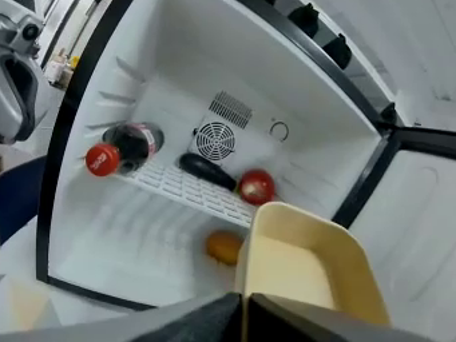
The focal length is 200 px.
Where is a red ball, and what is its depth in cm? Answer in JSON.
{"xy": [256, 186], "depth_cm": 43.6}
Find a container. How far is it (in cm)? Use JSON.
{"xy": [305, 266], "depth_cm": 17.0}
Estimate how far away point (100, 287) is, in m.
0.263
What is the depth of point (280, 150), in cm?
47.6
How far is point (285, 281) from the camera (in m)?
0.155
